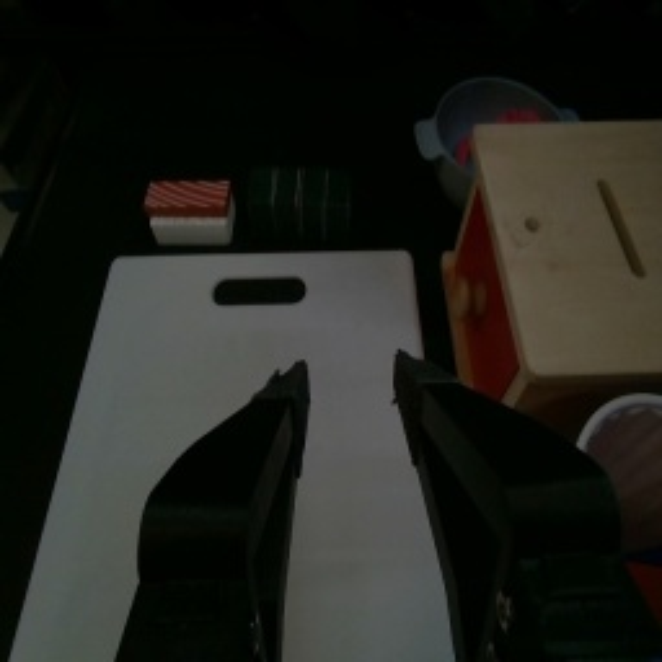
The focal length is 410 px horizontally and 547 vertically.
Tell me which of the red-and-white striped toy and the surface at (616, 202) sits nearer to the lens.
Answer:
surface at (616, 202)
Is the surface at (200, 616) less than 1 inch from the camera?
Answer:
no
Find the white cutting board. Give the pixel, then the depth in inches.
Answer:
(177, 389), 11.8 inches
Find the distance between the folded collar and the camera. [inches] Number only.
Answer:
not visible
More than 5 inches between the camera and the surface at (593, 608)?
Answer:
no
